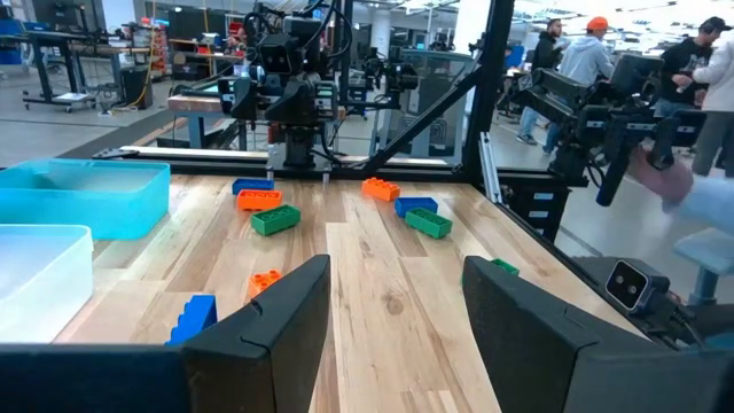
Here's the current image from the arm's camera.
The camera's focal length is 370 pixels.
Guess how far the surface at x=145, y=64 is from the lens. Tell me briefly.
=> 392.6 centimetres or so.
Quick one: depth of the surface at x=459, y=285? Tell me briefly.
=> Looks like 43.7 centimetres.
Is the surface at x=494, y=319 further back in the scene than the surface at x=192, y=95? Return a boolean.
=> false
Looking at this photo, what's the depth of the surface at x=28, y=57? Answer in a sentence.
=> The depth is 406.1 centimetres.
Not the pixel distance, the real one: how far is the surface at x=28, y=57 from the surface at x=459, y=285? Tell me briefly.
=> Somewhere around 559.0 centimetres.
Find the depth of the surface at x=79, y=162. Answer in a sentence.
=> It's 53.2 centimetres away.
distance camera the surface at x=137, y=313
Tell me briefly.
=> Approximately 34.7 centimetres.
